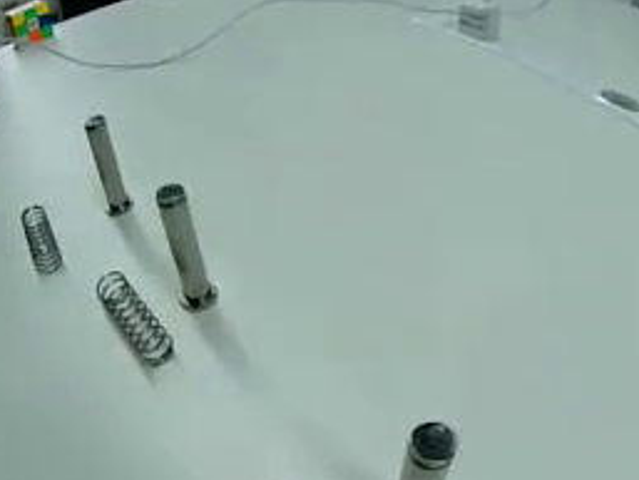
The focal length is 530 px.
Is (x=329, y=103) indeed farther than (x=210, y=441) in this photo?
Yes

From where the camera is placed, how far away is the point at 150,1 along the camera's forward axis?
71.1 cm

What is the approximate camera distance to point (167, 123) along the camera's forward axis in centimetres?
36.4

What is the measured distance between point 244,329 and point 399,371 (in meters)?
0.065

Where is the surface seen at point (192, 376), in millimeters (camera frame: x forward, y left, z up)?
(194, 50, -51)

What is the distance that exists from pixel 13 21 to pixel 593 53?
0.728m

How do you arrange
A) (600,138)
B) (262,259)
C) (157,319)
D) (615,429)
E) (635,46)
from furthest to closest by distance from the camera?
(635,46)
(600,138)
(262,259)
(157,319)
(615,429)

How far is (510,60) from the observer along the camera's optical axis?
0.458m

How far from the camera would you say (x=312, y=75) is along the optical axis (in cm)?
41.7

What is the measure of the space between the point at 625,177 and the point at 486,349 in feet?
0.632

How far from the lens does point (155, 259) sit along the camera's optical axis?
0.814 feet

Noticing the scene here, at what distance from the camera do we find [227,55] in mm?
468

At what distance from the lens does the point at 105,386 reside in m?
0.191

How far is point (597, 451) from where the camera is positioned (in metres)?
0.160

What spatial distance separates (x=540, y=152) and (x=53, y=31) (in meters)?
0.662

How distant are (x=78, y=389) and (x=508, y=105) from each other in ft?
1.133

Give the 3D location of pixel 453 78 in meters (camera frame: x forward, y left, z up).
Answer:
(0.414, -0.108, 0.139)

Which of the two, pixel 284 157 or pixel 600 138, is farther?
pixel 600 138

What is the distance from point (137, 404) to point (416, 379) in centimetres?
10.7

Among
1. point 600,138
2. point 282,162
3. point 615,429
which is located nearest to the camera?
point 615,429

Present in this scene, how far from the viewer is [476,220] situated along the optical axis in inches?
10.41

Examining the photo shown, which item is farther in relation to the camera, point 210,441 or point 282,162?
point 282,162

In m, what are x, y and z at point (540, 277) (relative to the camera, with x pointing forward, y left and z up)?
(0.231, -0.104, -0.015)
